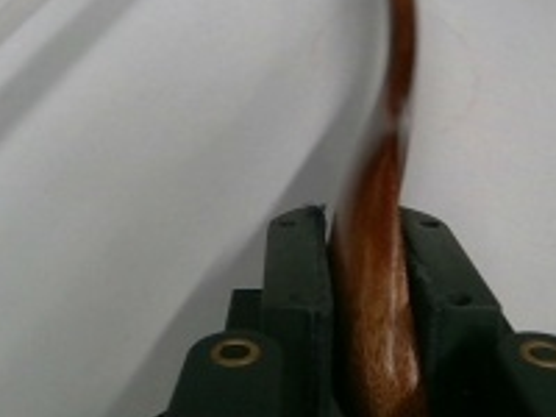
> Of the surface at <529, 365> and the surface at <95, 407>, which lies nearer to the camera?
The surface at <529, 365>
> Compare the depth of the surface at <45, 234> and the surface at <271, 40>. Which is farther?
The surface at <271, 40>
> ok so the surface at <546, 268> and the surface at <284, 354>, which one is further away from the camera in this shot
The surface at <546, 268>
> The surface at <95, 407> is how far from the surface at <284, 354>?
0.046 m
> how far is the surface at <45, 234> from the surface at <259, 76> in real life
0.056 m
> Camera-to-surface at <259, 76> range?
0.135 m
